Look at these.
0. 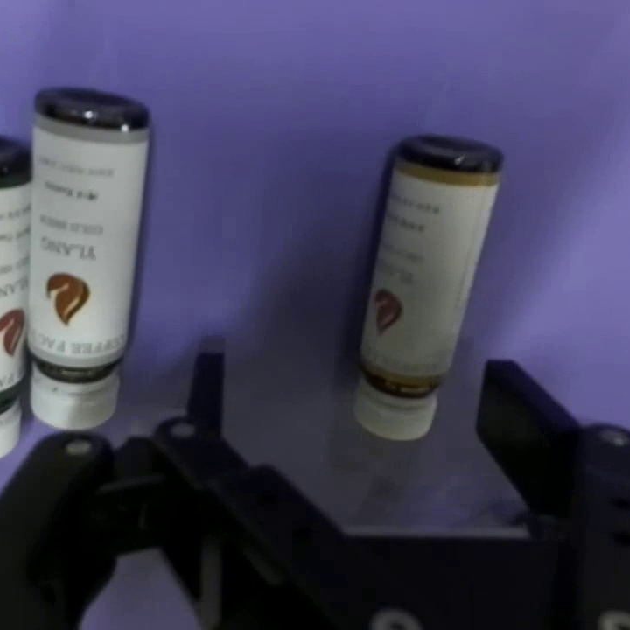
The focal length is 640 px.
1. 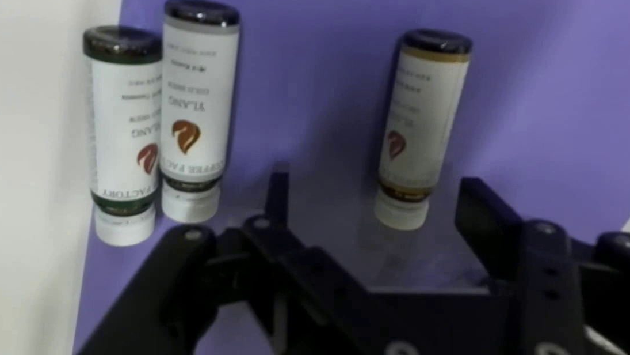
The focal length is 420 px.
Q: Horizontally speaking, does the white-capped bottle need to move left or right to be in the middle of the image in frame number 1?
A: left
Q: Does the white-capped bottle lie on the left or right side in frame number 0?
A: right
